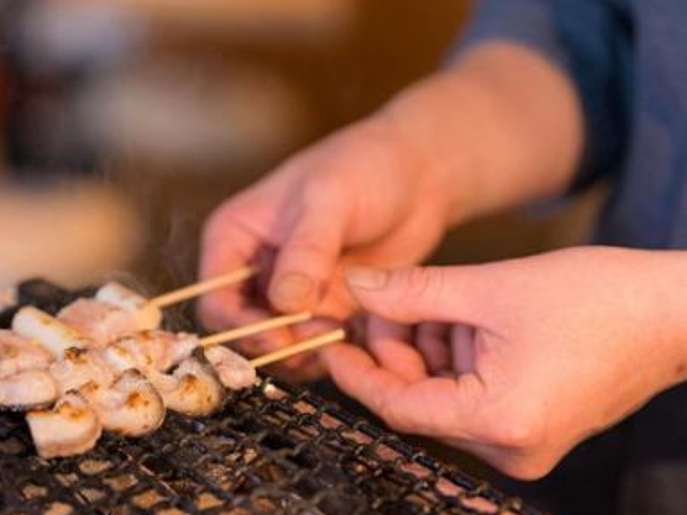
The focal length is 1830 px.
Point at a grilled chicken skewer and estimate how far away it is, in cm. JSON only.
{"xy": [151, 399], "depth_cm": 72.3}
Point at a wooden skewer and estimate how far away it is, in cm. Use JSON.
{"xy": [256, 328], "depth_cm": 80.4}
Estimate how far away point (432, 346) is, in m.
0.836
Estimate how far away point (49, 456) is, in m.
0.706
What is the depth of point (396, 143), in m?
0.910
